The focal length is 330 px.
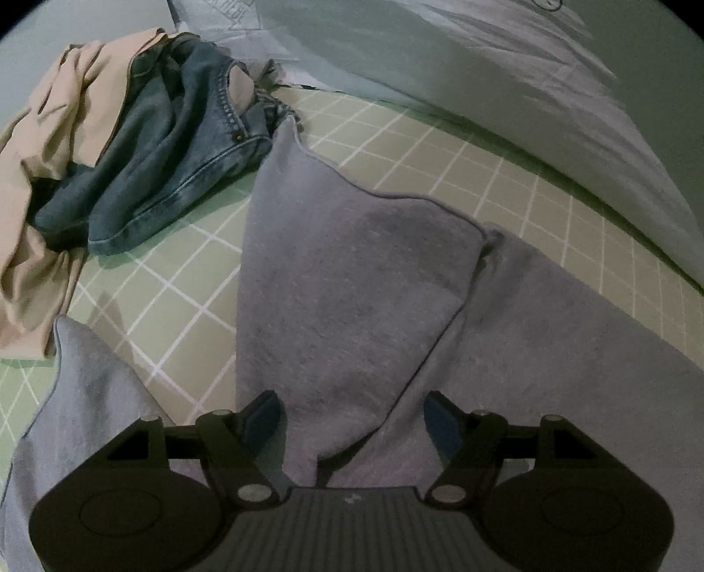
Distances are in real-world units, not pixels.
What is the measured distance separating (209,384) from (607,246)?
24.2 cm

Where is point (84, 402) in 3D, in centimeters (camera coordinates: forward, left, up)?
(12.2, 13.5, -4.2)

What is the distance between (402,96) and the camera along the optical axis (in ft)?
0.797

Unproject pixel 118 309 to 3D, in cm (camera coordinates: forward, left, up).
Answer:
(14.7, 12.7, 0.6)

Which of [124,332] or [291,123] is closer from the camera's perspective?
[124,332]

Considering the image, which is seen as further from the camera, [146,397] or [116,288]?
[116,288]

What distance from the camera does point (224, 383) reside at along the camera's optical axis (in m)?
0.128

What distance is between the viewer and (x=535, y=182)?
0.188 metres

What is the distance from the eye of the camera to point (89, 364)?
13.2 centimetres

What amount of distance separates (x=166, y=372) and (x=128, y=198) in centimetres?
12.9

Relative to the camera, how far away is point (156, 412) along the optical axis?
122 millimetres

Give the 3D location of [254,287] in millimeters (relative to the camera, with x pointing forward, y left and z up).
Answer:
(150, 45, 16)

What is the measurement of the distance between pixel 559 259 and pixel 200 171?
0.225 meters

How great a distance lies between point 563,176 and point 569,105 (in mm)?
63

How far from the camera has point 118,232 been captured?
0.576 feet

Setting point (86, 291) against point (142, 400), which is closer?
point (142, 400)

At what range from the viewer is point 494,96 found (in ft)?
0.712

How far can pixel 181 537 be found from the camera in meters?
0.043

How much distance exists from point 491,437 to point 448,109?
0.291 metres

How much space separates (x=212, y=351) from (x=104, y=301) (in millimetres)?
87

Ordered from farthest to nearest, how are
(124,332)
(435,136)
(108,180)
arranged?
(435,136) > (108,180) > (124,332)

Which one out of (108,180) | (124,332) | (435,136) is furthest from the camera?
(435,136)

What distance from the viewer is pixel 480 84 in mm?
215
